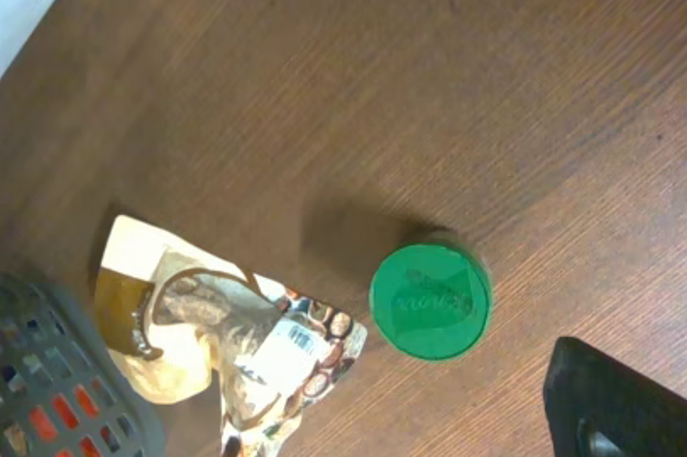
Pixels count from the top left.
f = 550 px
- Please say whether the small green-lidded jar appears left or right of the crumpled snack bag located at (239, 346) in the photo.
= right
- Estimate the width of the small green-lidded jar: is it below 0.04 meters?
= No
